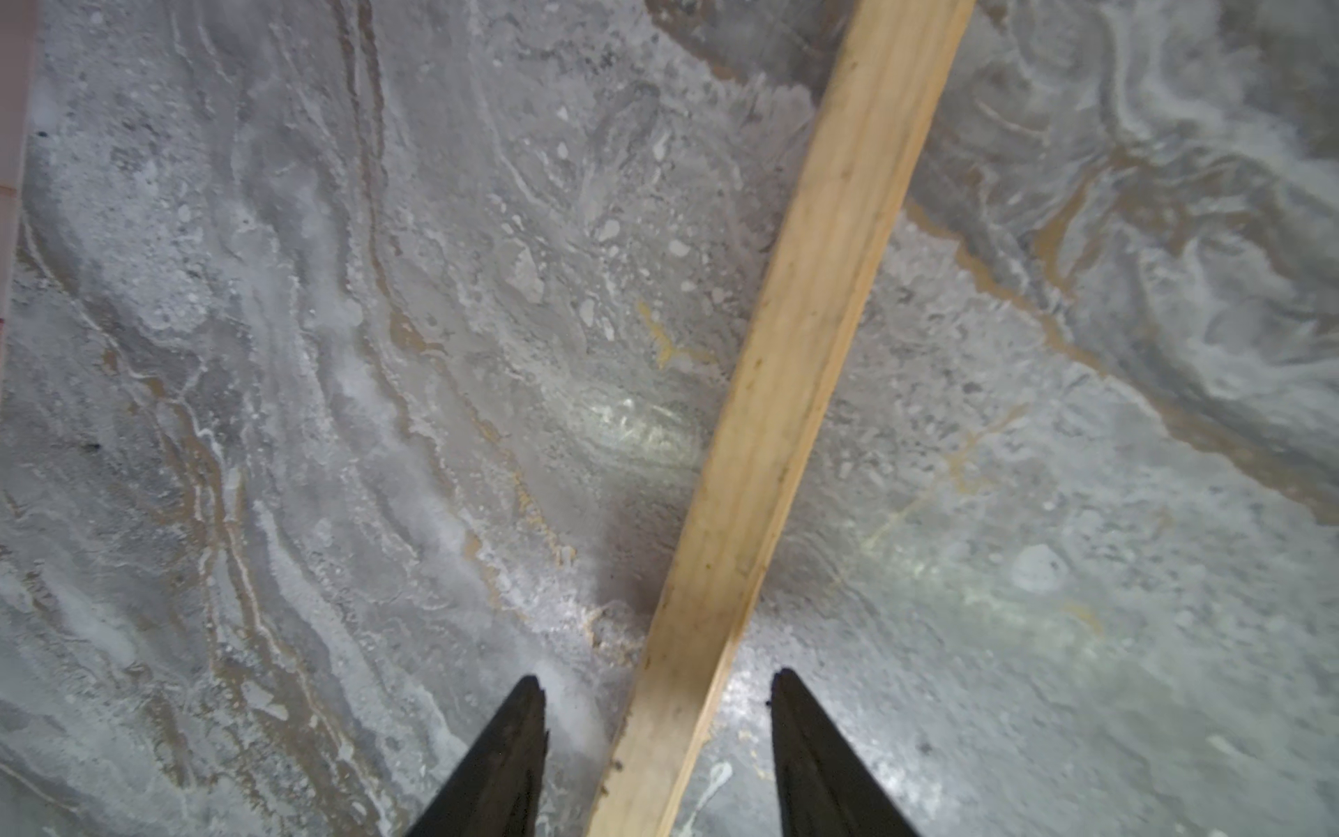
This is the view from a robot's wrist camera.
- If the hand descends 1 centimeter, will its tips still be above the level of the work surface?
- Yes.
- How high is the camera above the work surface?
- 10.6 centimeters.
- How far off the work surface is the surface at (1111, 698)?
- 0.0 centimeters.
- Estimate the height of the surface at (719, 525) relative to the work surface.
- 1.5 centimeters.
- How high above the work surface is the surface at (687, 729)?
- 1.7 centimeters.
